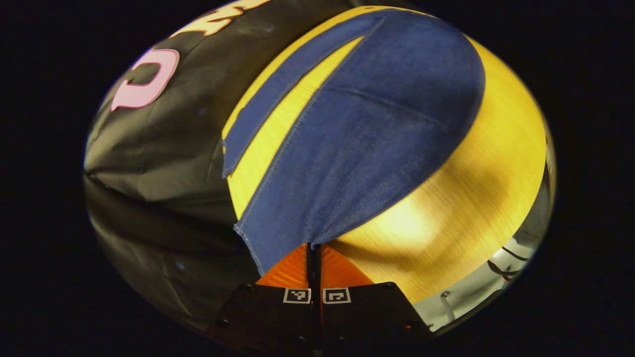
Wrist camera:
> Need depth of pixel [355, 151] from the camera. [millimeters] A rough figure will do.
Around 149mm.
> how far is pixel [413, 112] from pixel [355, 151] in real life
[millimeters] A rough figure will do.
Around 73mm.
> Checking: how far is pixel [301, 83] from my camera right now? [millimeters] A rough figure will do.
Around 248mm.
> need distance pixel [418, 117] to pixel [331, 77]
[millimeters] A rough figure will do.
Around 160mm.
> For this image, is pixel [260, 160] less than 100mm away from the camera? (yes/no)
No.
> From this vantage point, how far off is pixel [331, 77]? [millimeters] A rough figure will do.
Around 193mm.
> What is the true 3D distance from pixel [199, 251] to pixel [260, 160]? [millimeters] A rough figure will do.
Around 425mm.
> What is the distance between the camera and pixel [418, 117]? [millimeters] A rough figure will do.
Around 109mm.
